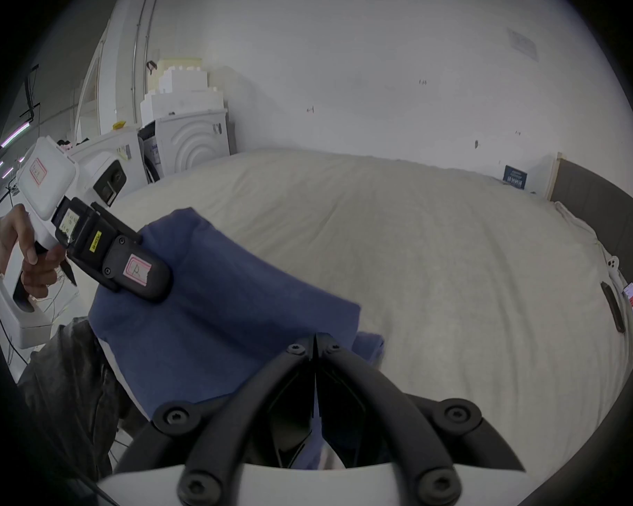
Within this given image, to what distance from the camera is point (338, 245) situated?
0.848 ft

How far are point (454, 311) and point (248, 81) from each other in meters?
1.605

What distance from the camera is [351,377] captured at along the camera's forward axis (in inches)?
2.54

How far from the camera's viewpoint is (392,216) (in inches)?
12.74

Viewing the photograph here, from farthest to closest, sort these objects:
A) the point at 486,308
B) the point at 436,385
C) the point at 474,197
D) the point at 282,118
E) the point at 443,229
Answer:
the point at 282,118
the point at 474,197
the point at 443,229
the point at 486,308
the point at 436,385

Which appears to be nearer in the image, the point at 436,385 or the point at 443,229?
the point at 436,385

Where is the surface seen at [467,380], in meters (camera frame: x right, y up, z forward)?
(0.126, -0.108, 0.110)

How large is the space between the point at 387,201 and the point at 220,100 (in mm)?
1432

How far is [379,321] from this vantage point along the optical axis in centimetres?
16.8

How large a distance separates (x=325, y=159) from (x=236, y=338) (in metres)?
0.791

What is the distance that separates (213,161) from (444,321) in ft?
3.795

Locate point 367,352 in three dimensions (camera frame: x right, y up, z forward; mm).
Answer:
(39, -77, 137)

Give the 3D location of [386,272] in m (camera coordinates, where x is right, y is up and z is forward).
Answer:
(0.080, -0.023, 0.216)

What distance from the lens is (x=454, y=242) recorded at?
0.259 metres

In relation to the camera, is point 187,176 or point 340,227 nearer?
point 340,227

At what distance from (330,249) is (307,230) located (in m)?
0.055

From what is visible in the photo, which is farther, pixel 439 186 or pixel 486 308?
pixel 439 186

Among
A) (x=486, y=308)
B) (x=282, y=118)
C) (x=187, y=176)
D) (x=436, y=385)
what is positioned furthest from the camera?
(x=282, y=118)

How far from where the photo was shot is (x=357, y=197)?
1.275 ft

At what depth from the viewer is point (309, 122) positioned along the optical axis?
103.5 centimetres

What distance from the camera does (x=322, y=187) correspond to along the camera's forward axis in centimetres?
43.8

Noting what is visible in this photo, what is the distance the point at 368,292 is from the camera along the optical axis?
195 mm

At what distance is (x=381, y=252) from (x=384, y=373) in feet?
0.500
